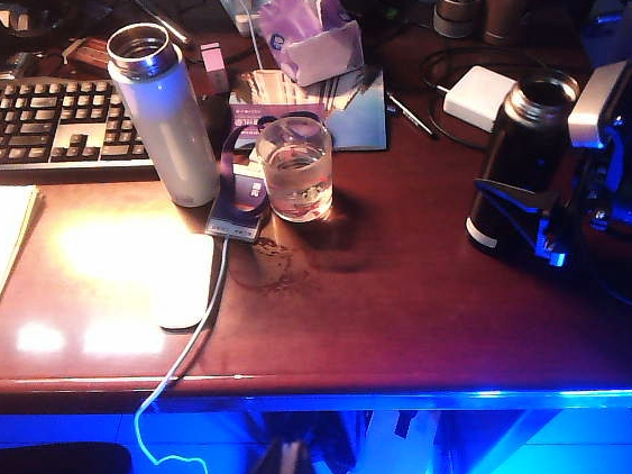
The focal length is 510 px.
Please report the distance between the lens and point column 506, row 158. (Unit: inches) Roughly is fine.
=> The camera is 17 in from point column 506, row 158.
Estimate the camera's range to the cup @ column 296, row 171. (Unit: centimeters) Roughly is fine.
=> 51 cm from the camera.
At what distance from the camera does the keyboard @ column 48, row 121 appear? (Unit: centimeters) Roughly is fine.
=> 66 cm, roughly.
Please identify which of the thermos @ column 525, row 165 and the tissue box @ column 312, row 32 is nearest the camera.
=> I'd say the thermos.
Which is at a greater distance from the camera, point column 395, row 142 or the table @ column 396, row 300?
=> That would be point column 395, row 142.
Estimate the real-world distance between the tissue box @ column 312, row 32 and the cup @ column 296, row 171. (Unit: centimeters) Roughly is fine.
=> Straight line: 24 cm.
